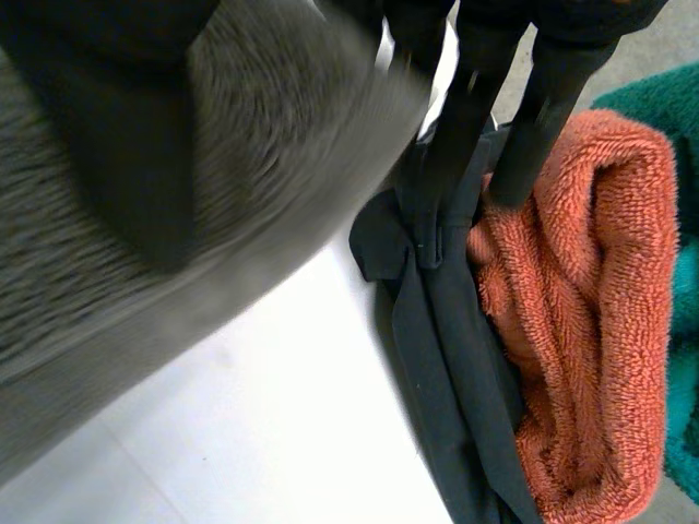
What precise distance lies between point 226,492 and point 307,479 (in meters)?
0.034

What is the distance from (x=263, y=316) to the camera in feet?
0.535

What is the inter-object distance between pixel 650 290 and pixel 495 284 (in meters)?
0.057

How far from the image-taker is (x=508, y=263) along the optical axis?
0.187 metres

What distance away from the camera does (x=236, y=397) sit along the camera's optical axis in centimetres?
14.5

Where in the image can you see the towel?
(274,143)

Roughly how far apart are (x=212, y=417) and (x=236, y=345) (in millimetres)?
25

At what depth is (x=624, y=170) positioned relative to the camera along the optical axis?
0.151 meters

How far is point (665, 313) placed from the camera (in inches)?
6.27

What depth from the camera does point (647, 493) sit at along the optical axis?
6.81 inches

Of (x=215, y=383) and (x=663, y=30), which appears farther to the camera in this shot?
(x=663, y=30)

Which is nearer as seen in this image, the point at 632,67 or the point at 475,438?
the point at 475,438

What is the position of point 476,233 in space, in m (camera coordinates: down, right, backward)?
(-0.011, 0.058, -0.191)

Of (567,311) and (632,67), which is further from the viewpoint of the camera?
(632,67)

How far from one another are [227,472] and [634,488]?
16.2 cm

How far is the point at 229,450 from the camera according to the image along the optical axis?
5.43 inches

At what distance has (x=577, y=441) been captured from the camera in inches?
7.73

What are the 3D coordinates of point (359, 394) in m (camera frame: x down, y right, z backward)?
(0.061, 0.006, -0.192)
